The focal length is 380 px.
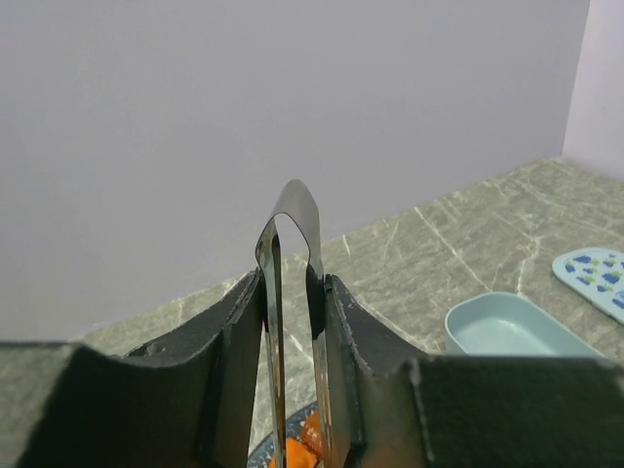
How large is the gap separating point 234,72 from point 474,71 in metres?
0.402

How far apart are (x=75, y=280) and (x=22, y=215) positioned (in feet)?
0.347

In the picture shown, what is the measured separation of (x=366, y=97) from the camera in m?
0.575

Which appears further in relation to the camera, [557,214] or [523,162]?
[523,162]

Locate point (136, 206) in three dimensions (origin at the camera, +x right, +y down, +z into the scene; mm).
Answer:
(-232, -41, 509)

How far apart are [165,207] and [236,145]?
0.129 m

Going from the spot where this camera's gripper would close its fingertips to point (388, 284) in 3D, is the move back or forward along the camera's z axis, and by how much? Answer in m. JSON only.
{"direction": "forward", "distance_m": 0.380}

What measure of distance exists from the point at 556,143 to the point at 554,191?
0.180m

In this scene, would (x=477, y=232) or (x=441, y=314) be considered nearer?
(x=441, y=314)

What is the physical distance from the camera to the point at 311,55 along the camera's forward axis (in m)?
0.515

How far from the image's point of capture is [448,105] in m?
0.639

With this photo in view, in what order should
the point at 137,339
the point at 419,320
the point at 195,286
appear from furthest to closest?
the point at 195,286
the point at 137,339
the point at 419,320

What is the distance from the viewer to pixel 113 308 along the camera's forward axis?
551 millimetres

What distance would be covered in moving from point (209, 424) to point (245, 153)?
1.640ft

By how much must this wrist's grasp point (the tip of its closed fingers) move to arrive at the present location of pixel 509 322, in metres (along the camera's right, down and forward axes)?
(0.229, 0.079, 0.277)

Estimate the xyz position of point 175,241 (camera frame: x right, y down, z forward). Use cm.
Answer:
(-19.5, 0.7, 54.8)

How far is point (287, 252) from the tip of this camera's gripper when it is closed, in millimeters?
477

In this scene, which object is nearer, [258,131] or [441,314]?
[441,314]

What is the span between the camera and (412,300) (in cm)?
49.6

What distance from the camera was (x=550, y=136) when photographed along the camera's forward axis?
0.769m

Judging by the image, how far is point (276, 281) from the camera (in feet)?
0.461

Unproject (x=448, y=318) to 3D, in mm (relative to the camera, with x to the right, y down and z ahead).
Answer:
(145, 86, 402)

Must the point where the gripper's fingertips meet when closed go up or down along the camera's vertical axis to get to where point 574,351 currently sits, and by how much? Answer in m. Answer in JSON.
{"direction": "down", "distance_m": 0.093}

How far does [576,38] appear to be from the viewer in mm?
685

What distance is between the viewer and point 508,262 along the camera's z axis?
0.527m

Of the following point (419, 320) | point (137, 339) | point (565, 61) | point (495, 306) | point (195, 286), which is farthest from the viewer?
point (565, 61)

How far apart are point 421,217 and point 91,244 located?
51.2 centimetres
